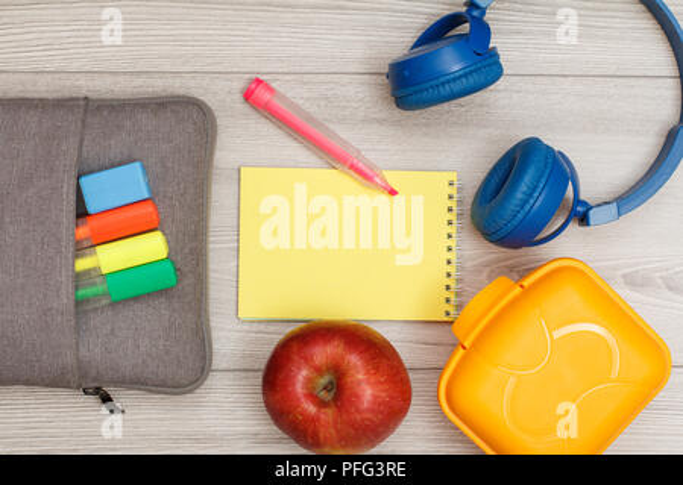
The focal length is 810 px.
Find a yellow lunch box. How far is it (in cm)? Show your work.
Pixel: (551, 362)
Endpoints: (439, 387), (660, 338)
Size in the image = sqrt((660 - 439)^2 + (387 - 338)^2) = 226 px
True size ≈ 14.9 cm
Distance = focal length * true size / size in the image = 810 * 14.9 / 226 = 53.4 cm
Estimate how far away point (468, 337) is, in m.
0.527
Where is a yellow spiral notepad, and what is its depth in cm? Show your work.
Pixel: (346, 246)
Endpoints: (240, 243), (454, 249)
Size in the image = sqrt((454 - 240)^2 + (249 - 243)^2) = 214 px
True size ≈ 14.7 cm
Distance = focal length * true size / size in the image = 810 * 14.7 / 214 = 55.6 cm
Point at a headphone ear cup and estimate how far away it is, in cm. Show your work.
Pixel: (453, 85)
Endpoints: (396, 105), (501, 67)
Size in the image = sqrt((501 - 396)^2 + (105 - 67)^2) = 112 px
True size ≈ 7.0 cm
Distance = focal length * true size / size in the image = 810 * 7.0 / 112 = 50.6 cm
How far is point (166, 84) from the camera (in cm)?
55.7
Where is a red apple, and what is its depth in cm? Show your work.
Pixel: (336, 387)
Endpoints: (264, 372), (409, 402)
Size in the image = sqrt((409 - 264)^2 + (402 - 372)^2) = 148 px
True size ≈ 9.1 cm
Distance = focal length * true size / size in the image = 810 * 9.1 / 148 = 49.8 cm
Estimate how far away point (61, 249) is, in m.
0.507
